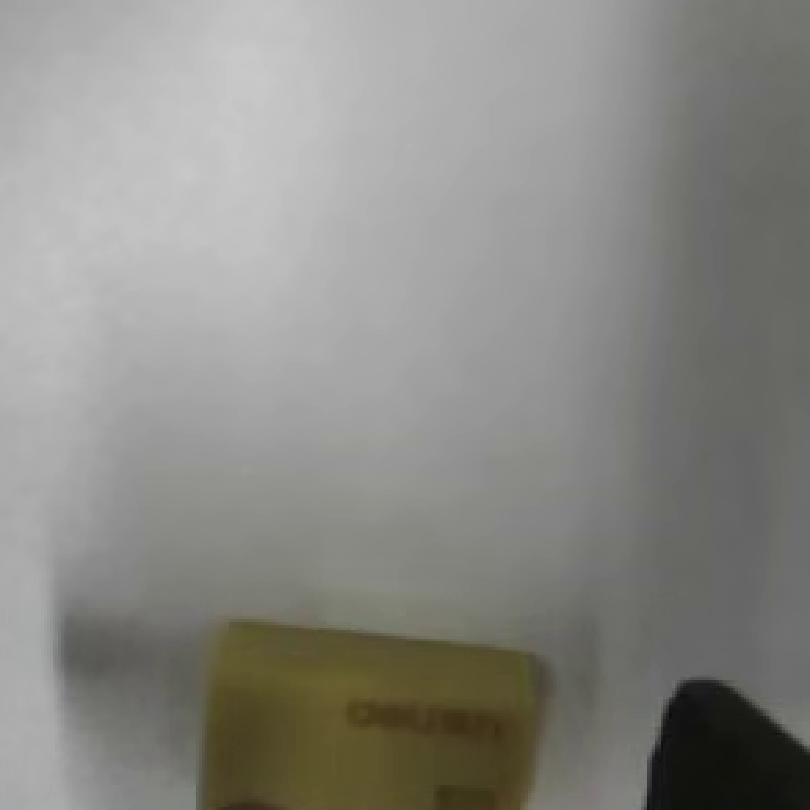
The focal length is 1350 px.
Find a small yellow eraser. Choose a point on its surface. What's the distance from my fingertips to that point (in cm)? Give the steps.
Where the fingertips would meet: at (310, 798), depth ≈ 12.1 cm
Small yellow eraser: at (363, 750), depth ≈ 12.9 cm
Forward = object depth − fingertip depth = 12.9 − 12.1 = 0.8 cm
Right of the fingertips ≈ 0.5 cm
Down from the fingertips ≈ -0.3 cm
Total distance = √(forward² + right² + down²) = √(0.8² + 0.5² + (-0.3)²) = 1.0 cm
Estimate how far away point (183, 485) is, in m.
0.130
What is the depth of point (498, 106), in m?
0.117
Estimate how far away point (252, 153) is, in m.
0.119
